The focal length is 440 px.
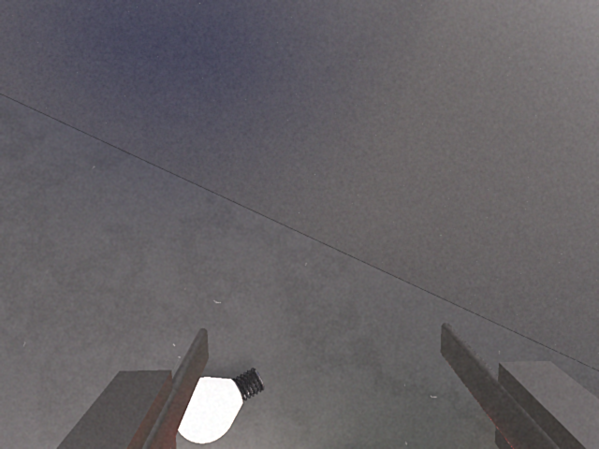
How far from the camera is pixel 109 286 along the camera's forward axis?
48.0 cm

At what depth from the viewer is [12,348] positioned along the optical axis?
43.2 cm

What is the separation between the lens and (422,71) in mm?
1810

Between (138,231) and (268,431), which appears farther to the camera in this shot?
(138,231)

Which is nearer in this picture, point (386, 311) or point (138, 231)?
point (138, 231)

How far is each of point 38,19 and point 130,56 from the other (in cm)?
29.3

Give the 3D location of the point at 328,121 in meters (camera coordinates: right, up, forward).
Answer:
(0.100, 0.362, 1.557)

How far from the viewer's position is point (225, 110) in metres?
1.450

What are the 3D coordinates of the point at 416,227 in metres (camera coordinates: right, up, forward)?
(0.386, -0.011, 1.473)

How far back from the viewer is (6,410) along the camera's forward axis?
16.14 inches

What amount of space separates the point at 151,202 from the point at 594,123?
2.143 m

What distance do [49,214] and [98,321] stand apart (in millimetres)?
135

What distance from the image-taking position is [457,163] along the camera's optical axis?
165.0 cm

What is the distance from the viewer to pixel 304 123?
4.998ft

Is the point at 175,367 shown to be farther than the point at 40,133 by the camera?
No

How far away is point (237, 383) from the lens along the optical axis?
1.450 ft

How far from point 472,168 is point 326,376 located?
136.1cm

